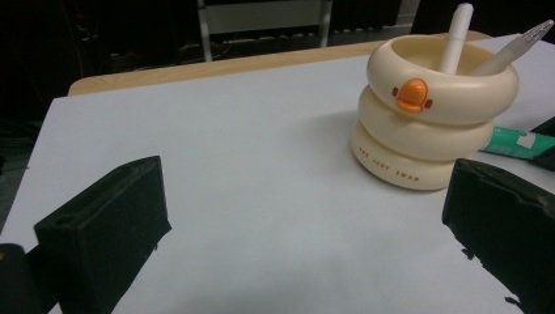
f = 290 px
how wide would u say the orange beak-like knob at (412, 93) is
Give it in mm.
15 mm
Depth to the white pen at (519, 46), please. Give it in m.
0.180 m
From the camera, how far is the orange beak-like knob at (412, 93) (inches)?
7.1 in
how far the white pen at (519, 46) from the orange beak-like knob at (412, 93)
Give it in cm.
7.4 cm
